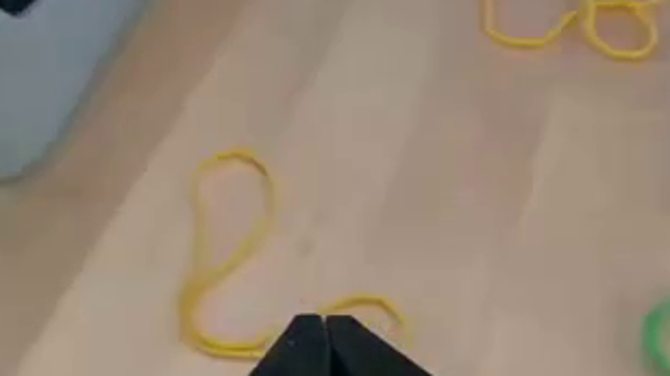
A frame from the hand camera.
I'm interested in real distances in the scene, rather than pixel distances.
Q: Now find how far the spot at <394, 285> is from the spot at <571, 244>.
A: 2.4 inches
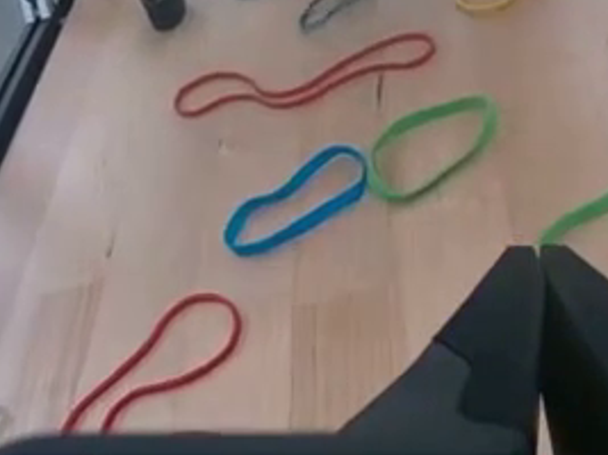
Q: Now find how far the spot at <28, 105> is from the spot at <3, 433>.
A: 9.3 inches
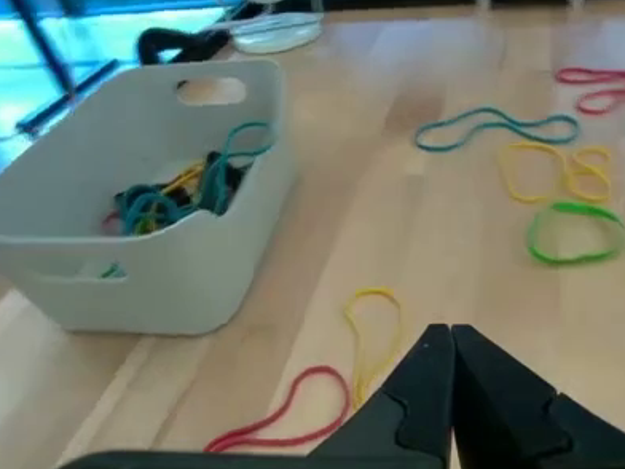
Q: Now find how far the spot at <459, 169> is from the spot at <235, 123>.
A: 6.9 inches
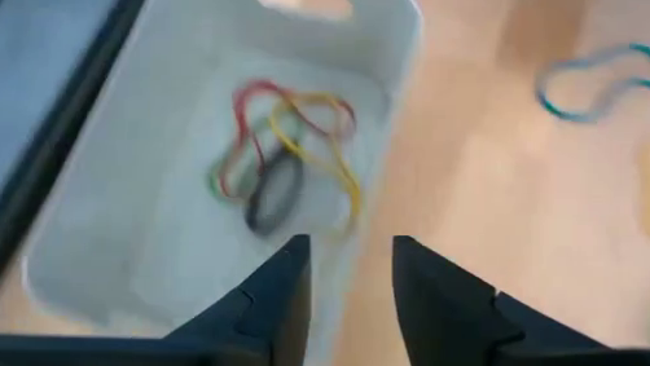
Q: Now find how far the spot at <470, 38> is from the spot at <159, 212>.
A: 9.1 inches
